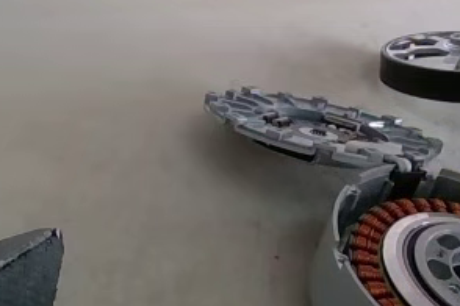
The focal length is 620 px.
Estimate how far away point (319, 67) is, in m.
0.288
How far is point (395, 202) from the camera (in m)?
0.178
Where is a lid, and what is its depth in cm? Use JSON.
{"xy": [298, 136], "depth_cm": 19.2}
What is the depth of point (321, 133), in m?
0.214
